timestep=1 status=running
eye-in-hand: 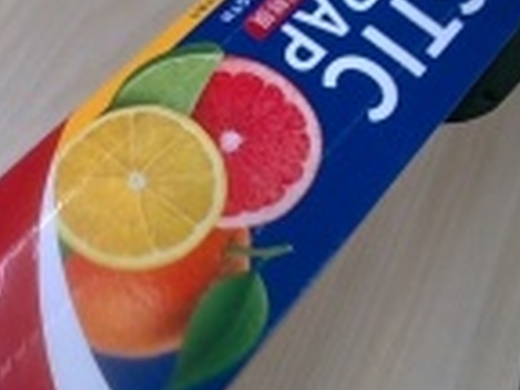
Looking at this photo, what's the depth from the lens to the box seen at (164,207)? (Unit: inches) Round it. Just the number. 5
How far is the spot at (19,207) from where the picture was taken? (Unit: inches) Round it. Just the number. 5
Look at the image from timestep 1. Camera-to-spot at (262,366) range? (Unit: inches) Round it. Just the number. 9
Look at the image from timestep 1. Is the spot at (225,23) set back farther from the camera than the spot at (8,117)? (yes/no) No
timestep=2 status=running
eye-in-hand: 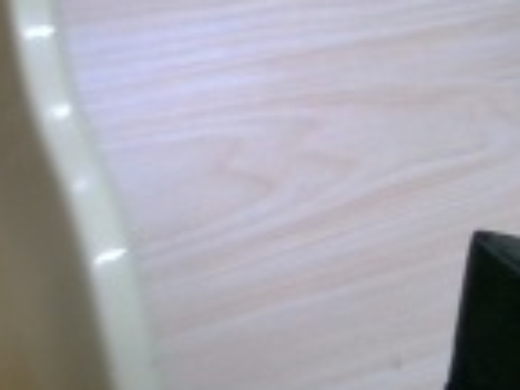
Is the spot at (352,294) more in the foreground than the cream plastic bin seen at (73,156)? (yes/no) No
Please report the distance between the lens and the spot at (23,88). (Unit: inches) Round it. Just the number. 6
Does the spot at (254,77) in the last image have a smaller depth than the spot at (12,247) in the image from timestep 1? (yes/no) No
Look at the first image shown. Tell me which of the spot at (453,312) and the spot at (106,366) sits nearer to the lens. spot at (106,366)
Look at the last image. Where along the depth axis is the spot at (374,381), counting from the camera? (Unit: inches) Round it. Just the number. 14
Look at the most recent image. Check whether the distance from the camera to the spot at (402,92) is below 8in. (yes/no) No
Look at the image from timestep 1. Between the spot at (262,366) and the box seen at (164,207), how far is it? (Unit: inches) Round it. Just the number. 5
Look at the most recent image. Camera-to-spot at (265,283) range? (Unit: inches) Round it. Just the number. 13
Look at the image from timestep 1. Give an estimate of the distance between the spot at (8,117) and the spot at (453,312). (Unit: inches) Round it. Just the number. 6
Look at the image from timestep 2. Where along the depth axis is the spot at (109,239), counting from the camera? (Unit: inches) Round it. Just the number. 6
